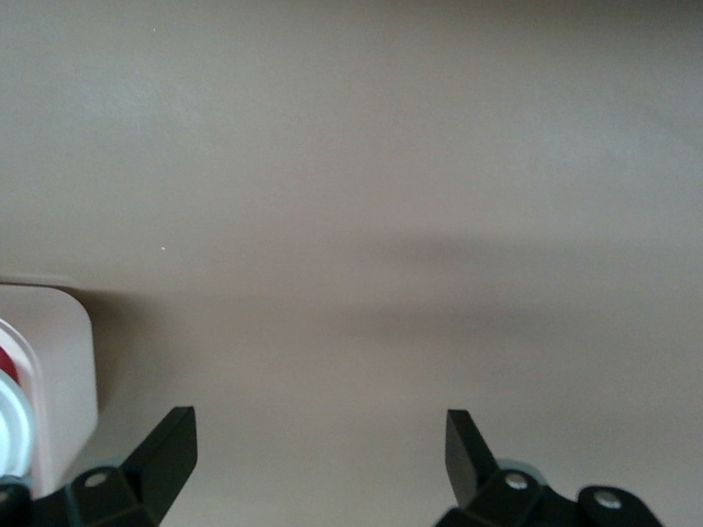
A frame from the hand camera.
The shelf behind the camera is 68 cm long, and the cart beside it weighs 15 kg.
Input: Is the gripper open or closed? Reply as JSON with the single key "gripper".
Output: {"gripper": "open"}
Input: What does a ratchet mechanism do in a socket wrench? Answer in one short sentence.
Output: It lets the handle swing back freely while turning the fastener in only one direction.
Input: Tell me the distance between the camera and pixel (138, 22).
Output: Maybe 41.5 centimetres.
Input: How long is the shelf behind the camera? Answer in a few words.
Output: 68 cm long
Input: What's the distance to pixel (408, 145) from the camera position?
Output: Roughly 45.7 centimetres.
Input: From where this photo was taken, how far away is the box @ (60, 374)?
Output: It's 38.7 centimetres away.
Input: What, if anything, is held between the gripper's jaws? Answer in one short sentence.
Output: Nothing is held between the gripper's jaws.
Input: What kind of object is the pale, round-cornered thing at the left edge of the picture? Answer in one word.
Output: Container
